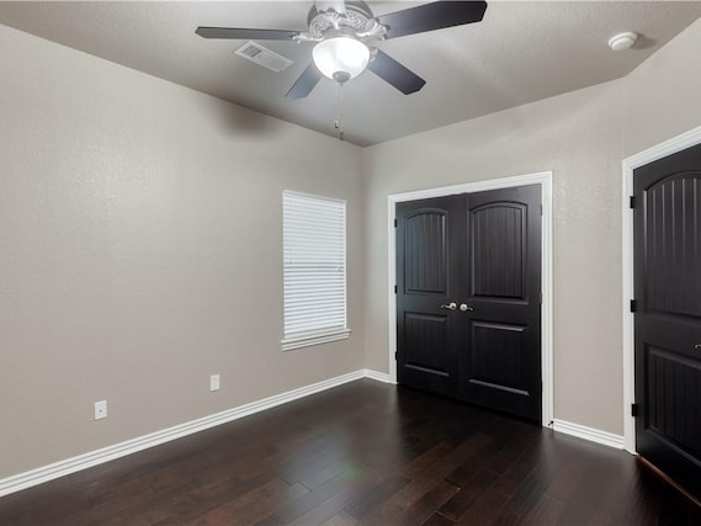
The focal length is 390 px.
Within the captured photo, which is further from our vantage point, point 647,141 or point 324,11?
point 647,141

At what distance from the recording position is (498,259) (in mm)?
3554

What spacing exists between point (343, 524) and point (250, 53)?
114 inches

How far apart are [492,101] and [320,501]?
3312 mm

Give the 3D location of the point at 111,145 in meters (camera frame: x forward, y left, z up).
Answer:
(2.78, 1.70, 0.83)

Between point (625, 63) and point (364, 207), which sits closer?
point (625, 63)

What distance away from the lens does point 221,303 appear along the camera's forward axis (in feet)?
11.1

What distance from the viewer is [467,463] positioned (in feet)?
8.72

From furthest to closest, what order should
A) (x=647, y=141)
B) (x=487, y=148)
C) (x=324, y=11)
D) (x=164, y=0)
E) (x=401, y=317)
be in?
(x=401, y=317), (x=487, y=148), (x=647, y=141), (x=164, y=0), (x=324, y=11)

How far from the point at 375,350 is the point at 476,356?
130cm

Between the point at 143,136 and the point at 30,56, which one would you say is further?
the point at 143,136

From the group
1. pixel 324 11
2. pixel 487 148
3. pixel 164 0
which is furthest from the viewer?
pixel 487 148

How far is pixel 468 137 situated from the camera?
12.4 ft

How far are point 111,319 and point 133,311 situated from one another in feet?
0.50

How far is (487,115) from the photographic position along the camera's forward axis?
3653 millimetres

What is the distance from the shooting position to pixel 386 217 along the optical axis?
4.49 metres

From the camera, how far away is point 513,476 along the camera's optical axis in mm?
2500

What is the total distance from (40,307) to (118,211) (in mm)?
792

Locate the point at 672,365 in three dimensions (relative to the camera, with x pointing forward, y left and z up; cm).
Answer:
(243, -204, -65)

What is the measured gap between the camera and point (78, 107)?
104 inches

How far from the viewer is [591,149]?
3038mm

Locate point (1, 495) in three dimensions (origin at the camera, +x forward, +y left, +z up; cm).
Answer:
(232, 205, -137)

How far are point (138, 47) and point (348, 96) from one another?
154 cm
